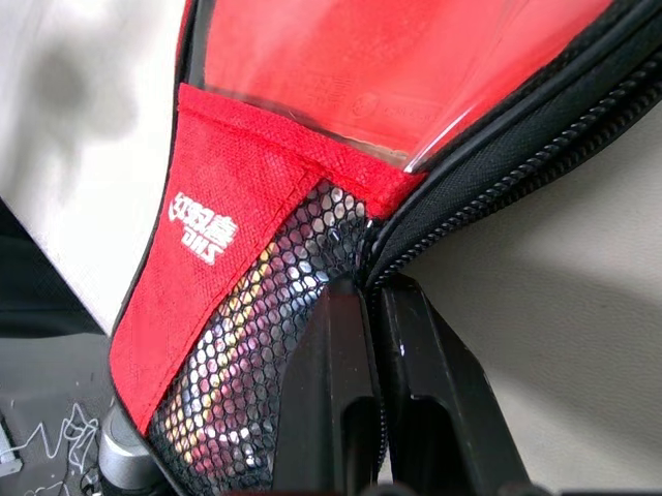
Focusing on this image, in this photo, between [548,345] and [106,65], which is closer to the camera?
[548,345]

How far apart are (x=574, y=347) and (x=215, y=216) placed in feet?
0.322

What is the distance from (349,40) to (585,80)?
0.066 m

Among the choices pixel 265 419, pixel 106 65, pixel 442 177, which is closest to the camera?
pixel 442 177

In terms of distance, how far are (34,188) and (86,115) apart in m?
0.074

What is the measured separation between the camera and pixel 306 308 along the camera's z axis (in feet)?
0.322

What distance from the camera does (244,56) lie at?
5.38 inches

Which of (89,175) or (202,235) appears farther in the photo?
(89,175)

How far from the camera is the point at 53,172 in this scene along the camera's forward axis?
257 millimetres

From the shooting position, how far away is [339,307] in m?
0.075

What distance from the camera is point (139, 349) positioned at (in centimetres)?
13.9

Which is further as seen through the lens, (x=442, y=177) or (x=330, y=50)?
(x=330, y=50)

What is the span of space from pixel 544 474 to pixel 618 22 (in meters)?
0.095

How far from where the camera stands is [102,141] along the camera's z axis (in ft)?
0.738

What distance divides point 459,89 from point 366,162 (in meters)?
0.024

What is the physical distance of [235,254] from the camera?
11.2 centimetres

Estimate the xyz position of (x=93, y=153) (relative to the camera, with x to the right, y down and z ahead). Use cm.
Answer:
(-13.2, -5.4, 23.0)

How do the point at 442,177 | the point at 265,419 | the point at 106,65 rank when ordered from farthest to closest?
the point at 106,65
the point at 265,419
the point at 442,177

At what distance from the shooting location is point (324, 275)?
0.094 m

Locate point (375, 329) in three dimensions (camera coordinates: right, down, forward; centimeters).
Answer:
(1.0, 1.5, 7.8)

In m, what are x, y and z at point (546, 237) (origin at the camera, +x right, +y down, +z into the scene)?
(0.052, -0.003, 0.096)

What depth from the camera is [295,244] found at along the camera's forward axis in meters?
0.100
